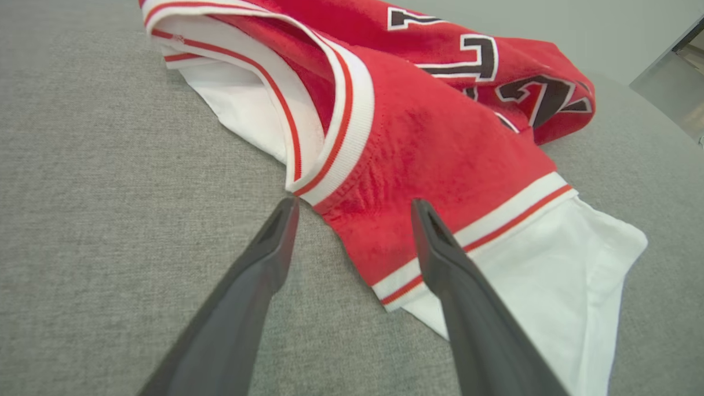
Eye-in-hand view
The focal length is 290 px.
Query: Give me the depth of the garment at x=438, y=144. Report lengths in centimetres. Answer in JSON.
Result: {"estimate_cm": 13.1}
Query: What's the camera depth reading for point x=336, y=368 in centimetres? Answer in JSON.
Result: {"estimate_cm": 11.9}
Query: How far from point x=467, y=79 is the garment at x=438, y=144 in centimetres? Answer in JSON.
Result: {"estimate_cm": 5.6}
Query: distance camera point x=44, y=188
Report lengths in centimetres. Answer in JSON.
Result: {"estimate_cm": 12.6}
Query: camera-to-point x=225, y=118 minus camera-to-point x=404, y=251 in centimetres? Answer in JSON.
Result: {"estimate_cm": 4.0}
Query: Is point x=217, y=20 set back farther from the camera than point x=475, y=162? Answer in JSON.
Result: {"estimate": true}
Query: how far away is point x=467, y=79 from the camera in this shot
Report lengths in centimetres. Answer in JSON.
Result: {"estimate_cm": 15.8}
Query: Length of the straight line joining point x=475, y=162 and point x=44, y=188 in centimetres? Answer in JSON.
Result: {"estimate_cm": 20.5}
